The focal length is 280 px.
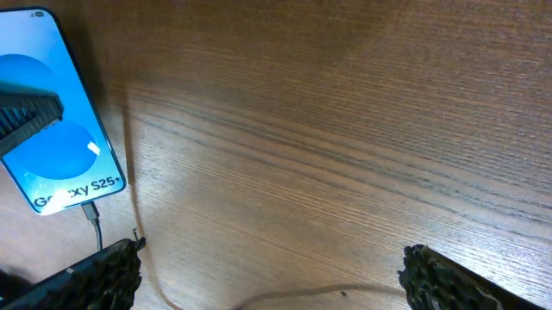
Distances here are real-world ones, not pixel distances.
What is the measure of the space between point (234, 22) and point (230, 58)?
0.077 feet

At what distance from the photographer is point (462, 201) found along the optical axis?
169 mm

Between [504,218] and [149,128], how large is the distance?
26.5 centimetres

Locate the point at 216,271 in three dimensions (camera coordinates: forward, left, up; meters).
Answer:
(0.268, 0.055, -0.113)

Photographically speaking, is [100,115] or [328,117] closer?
[328,117]

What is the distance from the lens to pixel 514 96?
145 mm

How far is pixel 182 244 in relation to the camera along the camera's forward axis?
0.899ft

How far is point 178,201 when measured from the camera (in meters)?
0.258

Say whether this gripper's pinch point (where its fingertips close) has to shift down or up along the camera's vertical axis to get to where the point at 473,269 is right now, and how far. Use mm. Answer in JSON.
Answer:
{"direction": "down", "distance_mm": 39}

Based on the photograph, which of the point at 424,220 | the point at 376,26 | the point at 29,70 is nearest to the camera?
the point at 376,26

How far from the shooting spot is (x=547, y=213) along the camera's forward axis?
6.10 inches

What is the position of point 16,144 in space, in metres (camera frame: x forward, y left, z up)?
(0.209, 0.193, 0.008)

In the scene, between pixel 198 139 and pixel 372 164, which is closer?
pixel 372 164

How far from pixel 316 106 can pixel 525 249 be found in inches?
5.93

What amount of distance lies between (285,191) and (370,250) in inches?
2.94

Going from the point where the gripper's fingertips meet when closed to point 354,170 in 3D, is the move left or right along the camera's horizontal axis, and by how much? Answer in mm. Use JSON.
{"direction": "right", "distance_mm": 55}

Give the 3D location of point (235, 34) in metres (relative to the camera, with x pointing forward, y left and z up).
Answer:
(0.190, 0.026, 0.082)

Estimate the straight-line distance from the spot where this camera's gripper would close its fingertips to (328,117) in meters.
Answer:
0.113

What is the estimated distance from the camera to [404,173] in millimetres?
177

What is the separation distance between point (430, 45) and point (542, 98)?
0.061 m

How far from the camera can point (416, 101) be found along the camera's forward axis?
162 mm

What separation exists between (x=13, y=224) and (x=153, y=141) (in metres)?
0.321

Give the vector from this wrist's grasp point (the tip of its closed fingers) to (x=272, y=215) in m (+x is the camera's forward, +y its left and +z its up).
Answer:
(0.129, 0.001, -0.014)

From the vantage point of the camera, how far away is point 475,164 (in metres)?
0.161

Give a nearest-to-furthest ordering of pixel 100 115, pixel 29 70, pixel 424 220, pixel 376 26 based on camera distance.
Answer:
pixel 376 26
pixel 424 220
pixel 29 70
pixel 100 115

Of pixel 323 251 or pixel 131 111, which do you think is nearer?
pixel 323 251

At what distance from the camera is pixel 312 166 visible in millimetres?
199
